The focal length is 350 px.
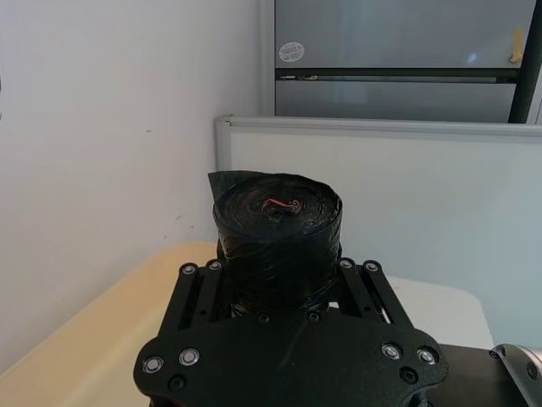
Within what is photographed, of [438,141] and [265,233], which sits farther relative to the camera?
[438,141]

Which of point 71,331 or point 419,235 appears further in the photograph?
point 419,235

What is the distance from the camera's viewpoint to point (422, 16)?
78.6cm

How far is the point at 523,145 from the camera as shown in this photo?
0.593 meters

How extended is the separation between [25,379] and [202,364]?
31.6 cm

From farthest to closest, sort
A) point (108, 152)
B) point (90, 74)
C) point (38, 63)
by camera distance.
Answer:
point (108, 152) > point (90, 74) > point (38, 63)

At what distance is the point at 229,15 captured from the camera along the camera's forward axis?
73.4 centimetres

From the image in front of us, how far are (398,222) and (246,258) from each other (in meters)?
0.628

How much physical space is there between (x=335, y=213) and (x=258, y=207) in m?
0.031

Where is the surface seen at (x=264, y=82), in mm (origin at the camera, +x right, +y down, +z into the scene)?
(-18, -315, 925)

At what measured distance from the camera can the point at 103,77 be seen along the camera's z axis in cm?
45.3

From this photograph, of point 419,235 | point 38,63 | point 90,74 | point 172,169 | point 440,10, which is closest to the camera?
point 38,63

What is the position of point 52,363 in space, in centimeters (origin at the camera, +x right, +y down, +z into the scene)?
(-21.3, 15.6, 34.0)

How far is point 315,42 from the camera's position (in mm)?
861

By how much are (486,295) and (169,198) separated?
0.652m

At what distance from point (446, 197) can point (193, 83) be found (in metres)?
0.516

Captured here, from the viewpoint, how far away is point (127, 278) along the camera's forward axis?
441 millimetres

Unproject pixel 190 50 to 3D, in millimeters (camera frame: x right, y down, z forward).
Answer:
(-141, -270, 625)

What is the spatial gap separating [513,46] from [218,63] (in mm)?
641

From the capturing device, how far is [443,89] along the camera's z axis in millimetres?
823

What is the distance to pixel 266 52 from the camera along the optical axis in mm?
893

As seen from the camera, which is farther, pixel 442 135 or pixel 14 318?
pixel 442 135

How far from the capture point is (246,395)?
90mm
